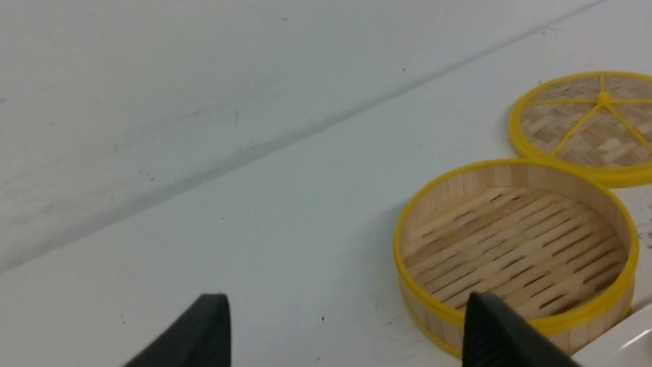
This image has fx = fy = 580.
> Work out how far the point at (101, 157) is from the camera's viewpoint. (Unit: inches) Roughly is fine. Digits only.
30
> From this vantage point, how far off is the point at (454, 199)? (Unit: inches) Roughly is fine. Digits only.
26
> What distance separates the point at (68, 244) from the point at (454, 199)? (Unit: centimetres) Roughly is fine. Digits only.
53
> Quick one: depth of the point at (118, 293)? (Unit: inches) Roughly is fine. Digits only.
28
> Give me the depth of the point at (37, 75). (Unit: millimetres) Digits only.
675
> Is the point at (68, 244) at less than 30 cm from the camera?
nope
